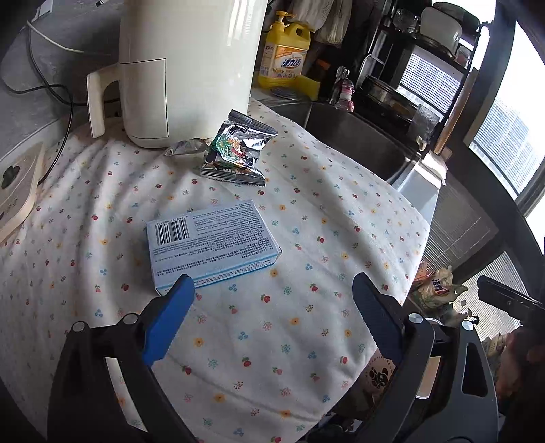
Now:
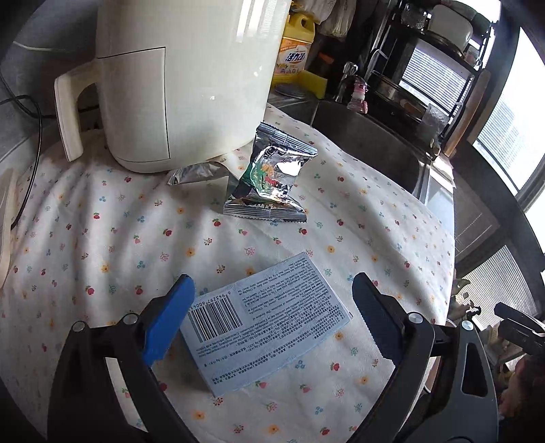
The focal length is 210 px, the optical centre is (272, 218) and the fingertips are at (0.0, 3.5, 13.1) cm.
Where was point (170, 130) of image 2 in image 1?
[169, 116]
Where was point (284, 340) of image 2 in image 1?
[216, 253]
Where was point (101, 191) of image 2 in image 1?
[116, 158]
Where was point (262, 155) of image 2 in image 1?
[227, 131]
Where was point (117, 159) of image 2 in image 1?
[130, 137]
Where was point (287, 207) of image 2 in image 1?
[249, 172]
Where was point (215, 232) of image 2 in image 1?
[191, 187]
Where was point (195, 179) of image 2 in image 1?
[184, 151]
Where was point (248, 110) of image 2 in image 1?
[232, 103]
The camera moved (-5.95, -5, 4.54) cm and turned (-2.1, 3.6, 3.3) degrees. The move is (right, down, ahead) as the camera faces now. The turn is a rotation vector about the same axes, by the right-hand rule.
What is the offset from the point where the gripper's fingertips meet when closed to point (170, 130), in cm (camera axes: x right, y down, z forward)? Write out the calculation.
In image 1: (169, 116)
Lens distortion: too large to triangulate
Depth by eye ≈ 16.2 cm
Right of the camera ≈ -9.2 cm
Down from the camera ≈ -7.9 cm
From the fingertips = (right, down, depth) - fingertips = (-9.2, -7.9, 16.2) - (0.0, 3.5, 13.1) = (-9.2, -11.4, 3.1) cm
Between the fingers? no
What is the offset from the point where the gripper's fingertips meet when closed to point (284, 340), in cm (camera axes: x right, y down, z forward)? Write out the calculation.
In image 1: (216, 253)
Lens distortion: too large to triangulate
Depth by eye ≈ 11.3 cm
Right of the camera ≈ 0.7 cm
Down from the camera ≈ 7.5 cm
From the fingertips = (right, down, depth) - fingertips = (0.7, 7.5, 11.3) - (0.0, 3.5, 13.1) = (0.7, 4.0, -1.8) cm
Between the fingers? no
